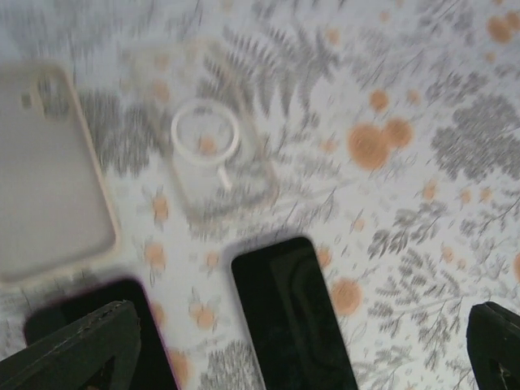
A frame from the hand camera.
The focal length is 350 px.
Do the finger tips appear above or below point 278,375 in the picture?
above

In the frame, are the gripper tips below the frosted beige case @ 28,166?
yes

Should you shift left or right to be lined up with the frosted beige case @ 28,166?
left

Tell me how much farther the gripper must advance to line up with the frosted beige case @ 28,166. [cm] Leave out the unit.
15.2

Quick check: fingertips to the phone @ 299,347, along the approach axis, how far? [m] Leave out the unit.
0.122

